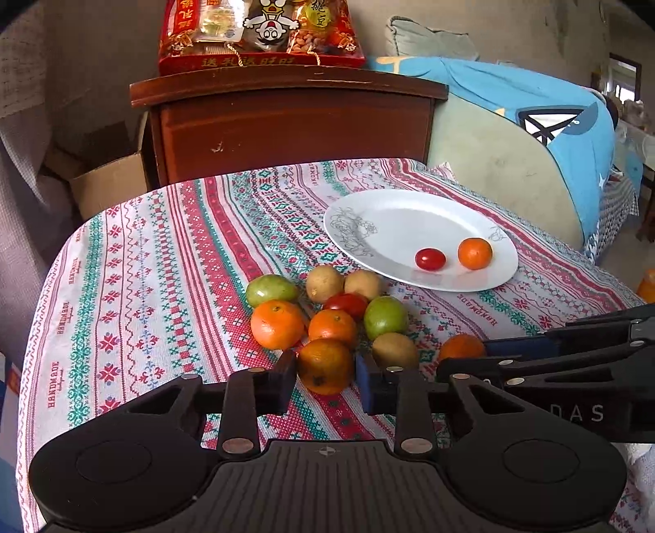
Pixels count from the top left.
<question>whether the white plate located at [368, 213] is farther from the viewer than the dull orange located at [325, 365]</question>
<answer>Yes.</answer>
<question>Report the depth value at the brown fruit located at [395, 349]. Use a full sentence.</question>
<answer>The z-distance from the camera to the brown fruit located at [395, 349] is 15.5 centimetres.</answer>
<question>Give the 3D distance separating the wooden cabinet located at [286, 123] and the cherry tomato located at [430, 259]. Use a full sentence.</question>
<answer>The Euclidean distance from the wooden cabinet located at [286, 123] to the cherry tomato located at [430, 259] measures 25.0 centimetres.</answer>
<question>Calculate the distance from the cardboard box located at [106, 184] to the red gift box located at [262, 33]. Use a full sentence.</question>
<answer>The real-world distance between the cardboard box located at [106, 184] and the red gift box located at [262, 33] is approximately 36.8 centimetres.</answer>
